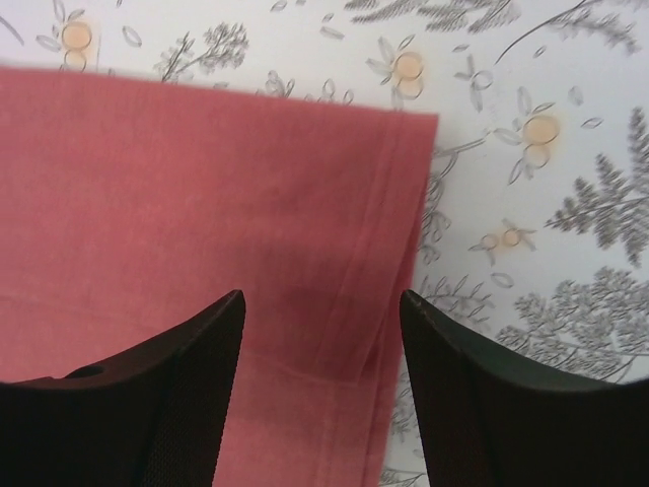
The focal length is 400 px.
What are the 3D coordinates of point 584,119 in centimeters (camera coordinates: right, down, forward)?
(10.1, -5.0, 15.3)

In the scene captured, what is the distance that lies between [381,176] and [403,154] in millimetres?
12

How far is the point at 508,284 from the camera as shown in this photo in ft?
0.534

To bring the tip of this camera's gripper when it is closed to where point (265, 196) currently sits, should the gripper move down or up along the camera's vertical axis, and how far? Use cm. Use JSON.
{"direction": "up", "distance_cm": 4.1}

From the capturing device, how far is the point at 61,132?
6.70 inches

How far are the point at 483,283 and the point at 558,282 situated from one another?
0.099ft

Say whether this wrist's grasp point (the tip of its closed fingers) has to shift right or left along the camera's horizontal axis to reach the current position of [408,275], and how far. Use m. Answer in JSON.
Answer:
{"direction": "right", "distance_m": 0.036}

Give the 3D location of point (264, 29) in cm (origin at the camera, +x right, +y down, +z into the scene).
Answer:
(-2.4, -8.8, 15.9)

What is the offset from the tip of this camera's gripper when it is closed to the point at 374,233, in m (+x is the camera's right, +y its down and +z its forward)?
(0.022, -0.025, 0.014)

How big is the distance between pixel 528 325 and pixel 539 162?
6.6cm

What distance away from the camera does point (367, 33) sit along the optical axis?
0.156 metres

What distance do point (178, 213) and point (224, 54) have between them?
68 millimetres

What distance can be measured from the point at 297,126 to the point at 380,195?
0.144 feet

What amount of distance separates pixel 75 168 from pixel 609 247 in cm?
22.6

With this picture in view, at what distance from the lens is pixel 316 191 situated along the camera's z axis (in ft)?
0.537

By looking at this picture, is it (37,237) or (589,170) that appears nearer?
(589,170)

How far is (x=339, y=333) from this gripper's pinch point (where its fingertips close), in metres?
0.027

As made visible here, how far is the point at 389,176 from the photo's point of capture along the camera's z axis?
0.160 m

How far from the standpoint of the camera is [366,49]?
0.157m

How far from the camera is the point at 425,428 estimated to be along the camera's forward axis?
0.372ft

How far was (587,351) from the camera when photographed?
0.163 metres

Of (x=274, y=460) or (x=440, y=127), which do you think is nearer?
(x=440, y=127)

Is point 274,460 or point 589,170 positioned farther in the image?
point 274,460

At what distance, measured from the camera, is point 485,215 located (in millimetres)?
160

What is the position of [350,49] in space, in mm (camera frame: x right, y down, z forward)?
(10, -79, 157)
